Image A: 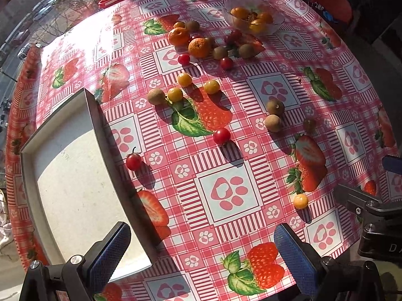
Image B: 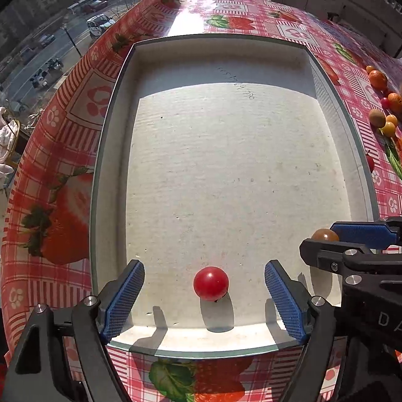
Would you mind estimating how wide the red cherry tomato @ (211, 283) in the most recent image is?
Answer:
2.3cm
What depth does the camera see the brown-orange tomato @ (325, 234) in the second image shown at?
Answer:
11.7cm
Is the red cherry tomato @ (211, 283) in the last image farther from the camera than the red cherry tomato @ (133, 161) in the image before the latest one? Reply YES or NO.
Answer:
NO
